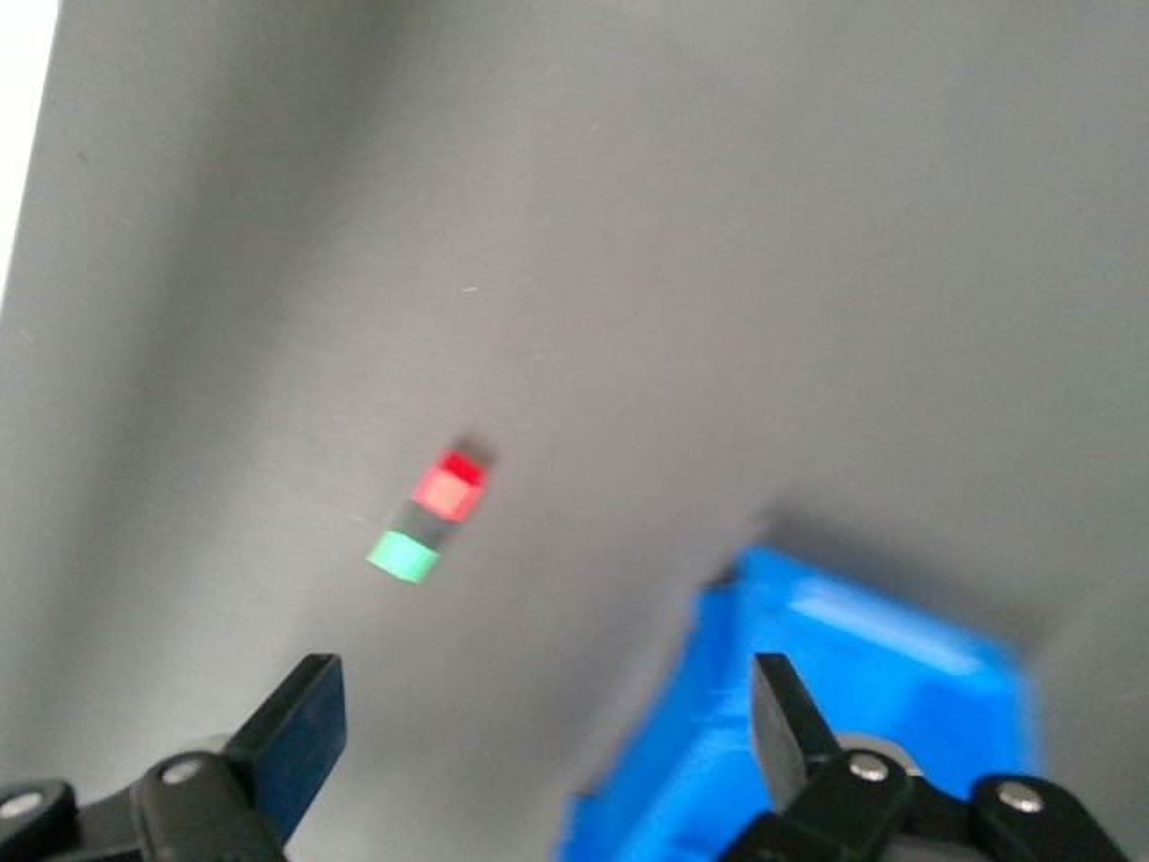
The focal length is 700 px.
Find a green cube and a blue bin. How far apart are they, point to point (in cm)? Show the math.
Green cube: pixel (397, 555), depth ≈ 57.9 cm
Blue bin: pixel (891, 672), depth ≈ 61.2 cm
Gap across the image ≈ 44.2 cm
Depth gap = 61.2 - 57.9 = 3.3 cm
Distance = sqrt(gap across the image^2 + depth gap^2) = sqrt(44.2^2 + 3.3^2) = 44.3 cm
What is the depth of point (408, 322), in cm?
51.2
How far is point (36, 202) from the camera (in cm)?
47.7
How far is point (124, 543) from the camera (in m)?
0.57
